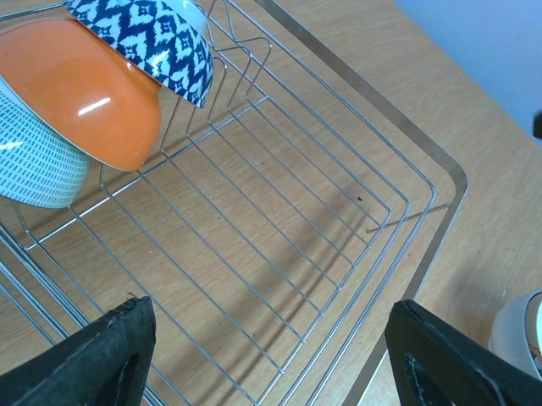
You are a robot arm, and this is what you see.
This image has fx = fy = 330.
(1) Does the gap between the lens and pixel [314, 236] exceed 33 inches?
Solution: No.
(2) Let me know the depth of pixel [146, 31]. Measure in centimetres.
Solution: Around 20.8 centimetres.
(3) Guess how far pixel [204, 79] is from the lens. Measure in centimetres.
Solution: The depth is 24.9 centimetres.
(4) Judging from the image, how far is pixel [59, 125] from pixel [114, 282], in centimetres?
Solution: About 13.7 centimetres, straight-line.
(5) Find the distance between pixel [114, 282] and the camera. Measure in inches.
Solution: The camera is 10.4 inches from pixel [114, 282].
